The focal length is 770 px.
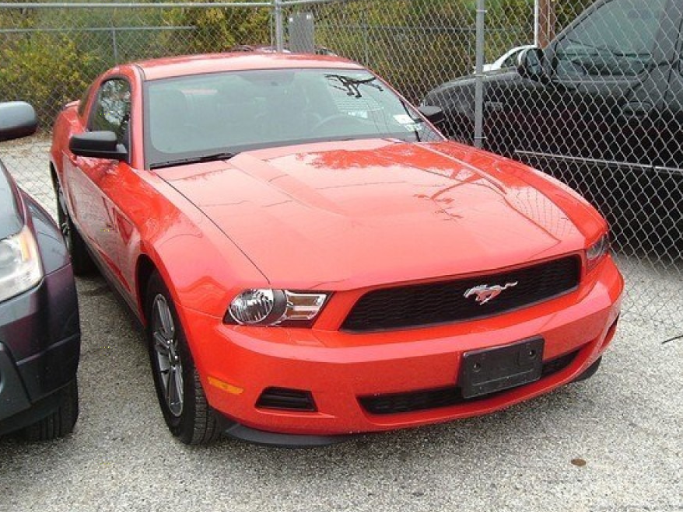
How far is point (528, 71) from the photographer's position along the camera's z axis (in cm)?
521

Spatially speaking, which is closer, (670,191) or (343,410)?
(343,410)

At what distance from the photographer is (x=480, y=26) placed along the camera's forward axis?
485 cm

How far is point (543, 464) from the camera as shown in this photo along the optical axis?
9.45ft

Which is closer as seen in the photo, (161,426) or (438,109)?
(161,426)

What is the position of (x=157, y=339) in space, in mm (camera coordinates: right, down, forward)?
(-765, 346, 3195)

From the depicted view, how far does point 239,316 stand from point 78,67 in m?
10.1

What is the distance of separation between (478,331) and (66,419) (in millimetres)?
1651

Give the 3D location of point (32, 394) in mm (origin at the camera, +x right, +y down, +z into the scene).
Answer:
(-1043, 467, 2594)

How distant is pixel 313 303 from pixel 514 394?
2.83 ft

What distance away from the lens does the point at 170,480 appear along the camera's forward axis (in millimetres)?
2852

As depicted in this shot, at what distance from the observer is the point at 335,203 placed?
9.91 feet

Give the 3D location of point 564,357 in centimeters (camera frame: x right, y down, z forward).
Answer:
(86, 40, 298)

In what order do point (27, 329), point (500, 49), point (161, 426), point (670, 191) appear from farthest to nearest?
point (500, 49) → point (670, 191) → point (161, 426) → point (27, 329)

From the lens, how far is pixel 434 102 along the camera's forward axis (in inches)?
239

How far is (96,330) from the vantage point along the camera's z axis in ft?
14.4

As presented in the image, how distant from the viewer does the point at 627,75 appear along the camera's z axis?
4.69 m

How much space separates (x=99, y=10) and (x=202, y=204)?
1028cm

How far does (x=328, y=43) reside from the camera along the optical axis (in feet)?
27.0

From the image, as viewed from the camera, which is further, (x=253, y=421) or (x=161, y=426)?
(x=161, y=426)

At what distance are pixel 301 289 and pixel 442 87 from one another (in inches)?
152

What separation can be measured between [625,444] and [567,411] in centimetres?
31

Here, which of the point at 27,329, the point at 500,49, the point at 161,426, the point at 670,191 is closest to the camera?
the point at 27,329
